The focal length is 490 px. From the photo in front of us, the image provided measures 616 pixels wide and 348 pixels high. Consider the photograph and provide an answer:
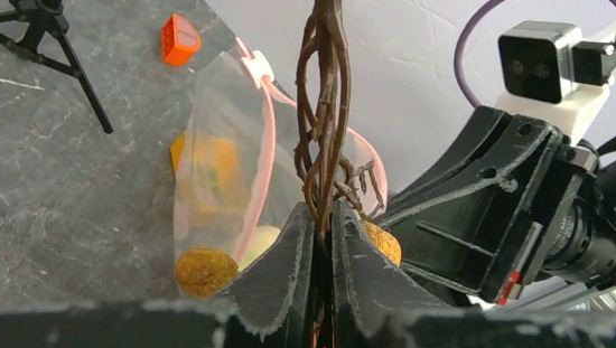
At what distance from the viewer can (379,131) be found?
766 millimetres

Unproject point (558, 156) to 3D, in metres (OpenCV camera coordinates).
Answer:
(0.136, -0.010, 0.256)

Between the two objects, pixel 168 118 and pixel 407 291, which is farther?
pixel 168 118

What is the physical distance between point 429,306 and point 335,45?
0.202 ft

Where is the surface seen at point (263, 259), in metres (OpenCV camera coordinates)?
(-0.009, 0.017, 0.101)

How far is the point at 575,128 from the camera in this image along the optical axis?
0.262 m

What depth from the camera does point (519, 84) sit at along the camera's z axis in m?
0.288

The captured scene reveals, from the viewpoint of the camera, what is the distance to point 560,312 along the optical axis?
1.32 inches

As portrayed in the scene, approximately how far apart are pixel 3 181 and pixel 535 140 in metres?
0.396

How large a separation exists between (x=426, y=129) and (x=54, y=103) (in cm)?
49.9

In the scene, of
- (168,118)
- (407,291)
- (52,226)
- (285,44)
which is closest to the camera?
(407,291)

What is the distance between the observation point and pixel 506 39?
0.280 meters

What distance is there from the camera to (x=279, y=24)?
2.477 ft

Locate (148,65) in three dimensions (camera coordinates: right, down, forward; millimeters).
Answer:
(-192, -132, 588)

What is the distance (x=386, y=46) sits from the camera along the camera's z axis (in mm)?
706

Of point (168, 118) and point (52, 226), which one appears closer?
point (52, 226)

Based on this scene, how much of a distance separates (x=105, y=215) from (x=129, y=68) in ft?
0.651

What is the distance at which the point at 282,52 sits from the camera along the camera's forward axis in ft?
2.534

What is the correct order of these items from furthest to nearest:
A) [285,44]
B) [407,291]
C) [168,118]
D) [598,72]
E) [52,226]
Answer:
[285,44]
[168,118]
[52,226]
[598,72]
[407,291]

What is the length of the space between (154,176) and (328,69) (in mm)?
426

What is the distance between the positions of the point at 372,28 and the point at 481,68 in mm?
167

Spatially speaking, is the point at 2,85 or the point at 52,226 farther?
the point at 2,85

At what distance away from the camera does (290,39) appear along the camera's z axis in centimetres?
75.8
